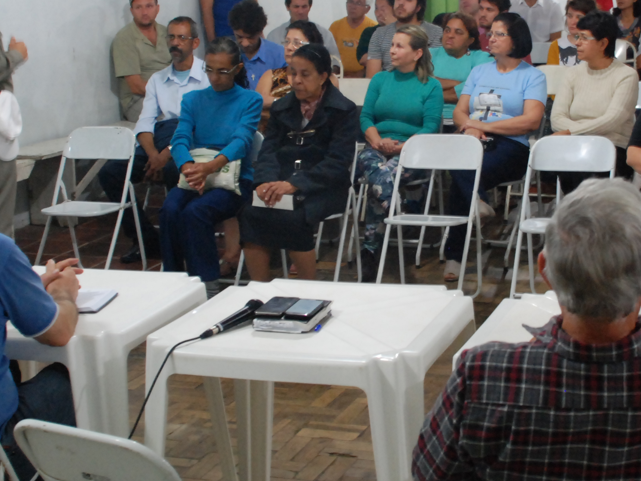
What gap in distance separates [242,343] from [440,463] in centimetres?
76

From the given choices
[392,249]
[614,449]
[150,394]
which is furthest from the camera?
[392,249]

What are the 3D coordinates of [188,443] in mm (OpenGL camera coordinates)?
(-417, -652, -3596)

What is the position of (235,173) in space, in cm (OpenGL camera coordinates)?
(-39, 31, -504)

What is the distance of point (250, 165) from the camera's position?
5.22m

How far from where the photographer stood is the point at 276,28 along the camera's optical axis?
842 centimetres

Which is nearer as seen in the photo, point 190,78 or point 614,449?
point 614,449

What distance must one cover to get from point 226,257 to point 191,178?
1.85 ft

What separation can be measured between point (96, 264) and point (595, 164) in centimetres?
270

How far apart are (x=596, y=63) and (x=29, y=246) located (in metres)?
3.34

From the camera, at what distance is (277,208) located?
190 inches

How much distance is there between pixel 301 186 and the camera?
4843mm

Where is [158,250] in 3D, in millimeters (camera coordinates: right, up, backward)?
(-862, -48, -5992)

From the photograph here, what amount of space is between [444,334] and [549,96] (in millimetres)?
4118

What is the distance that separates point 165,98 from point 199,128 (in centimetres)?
87

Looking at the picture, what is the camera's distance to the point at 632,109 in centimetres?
500

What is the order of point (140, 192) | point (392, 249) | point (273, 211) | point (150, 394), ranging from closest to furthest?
point (150, 394) < point (273, 211) < point (392, 249) < point (140, 192)

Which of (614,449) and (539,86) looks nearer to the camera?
(614,449)

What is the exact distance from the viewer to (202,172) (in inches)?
196

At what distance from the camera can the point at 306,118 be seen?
16.5ft

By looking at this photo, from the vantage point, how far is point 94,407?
8.43 ft

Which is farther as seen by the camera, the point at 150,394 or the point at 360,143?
the point at 360,143

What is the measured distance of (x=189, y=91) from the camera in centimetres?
550
